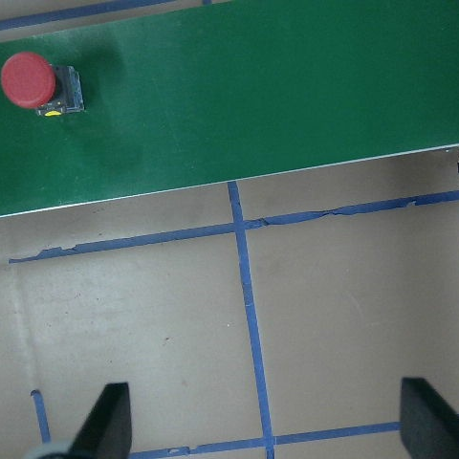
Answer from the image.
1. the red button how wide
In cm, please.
4.1 centimetres
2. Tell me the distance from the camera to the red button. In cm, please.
34.1 centimetres
